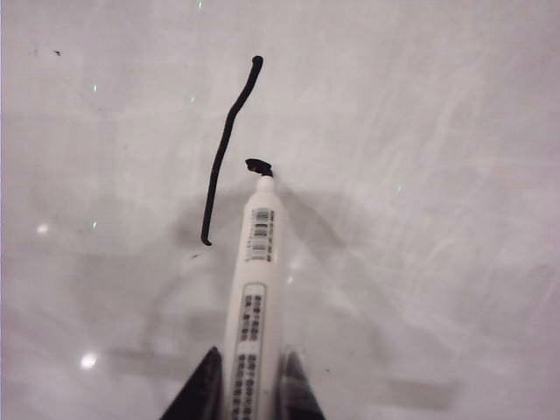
Q1. Which one's nearer, the spot at column 300, row 32 or the spot at column 310, row 298?
A1. the spot at column 300, row 32

Q2. Which is more close to camera, the spot at column 402, row 262 or the spot at column 362, row 30?
A2. the spot at column 362, row 30

Q3. the camera and the spot at column 225, row 217 less than 4 inches apart?
A3. no

Q4. Where along the depth axis is the spot at column 152, row 229, counting from the camera in inches?
A4. 7.2 inches

Q5. how far the spot at column 404, row 380 from the spot at column 402, row 262
In inches, please.
A5. 2.7 inches

Q6. Depth estimate for the spot at column 404, row 380, please. In inches, please.
A6. 7.8 inches

